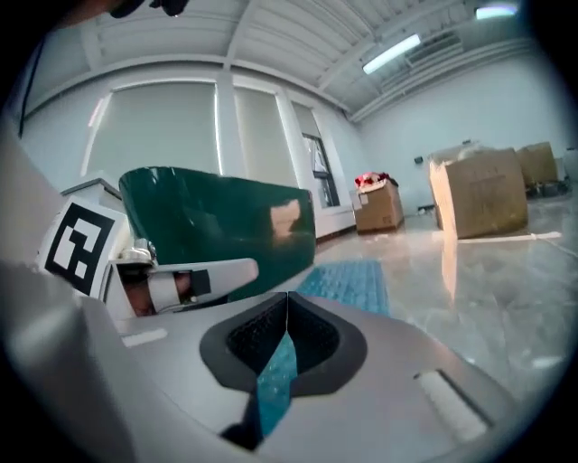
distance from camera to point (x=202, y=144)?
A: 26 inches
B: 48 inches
B
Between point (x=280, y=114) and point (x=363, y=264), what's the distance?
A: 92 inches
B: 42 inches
A
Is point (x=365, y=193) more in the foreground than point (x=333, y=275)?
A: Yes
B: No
B
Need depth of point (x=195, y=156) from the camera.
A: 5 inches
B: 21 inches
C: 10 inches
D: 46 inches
D
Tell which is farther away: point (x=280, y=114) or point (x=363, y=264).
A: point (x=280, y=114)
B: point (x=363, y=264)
A
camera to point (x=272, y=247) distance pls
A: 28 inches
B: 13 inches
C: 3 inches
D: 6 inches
A
